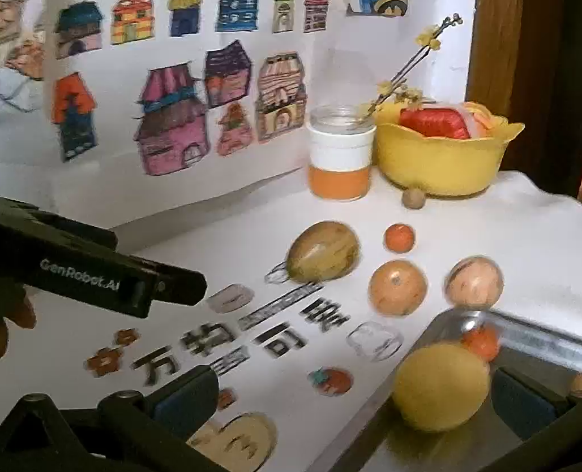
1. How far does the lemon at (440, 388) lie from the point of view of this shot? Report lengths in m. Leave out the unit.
0.223
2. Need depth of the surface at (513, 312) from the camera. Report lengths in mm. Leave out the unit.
336
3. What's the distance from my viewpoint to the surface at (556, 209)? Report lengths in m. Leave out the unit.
0.506
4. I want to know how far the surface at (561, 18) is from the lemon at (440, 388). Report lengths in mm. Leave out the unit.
739
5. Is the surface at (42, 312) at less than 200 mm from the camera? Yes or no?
No
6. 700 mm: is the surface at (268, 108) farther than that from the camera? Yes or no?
No
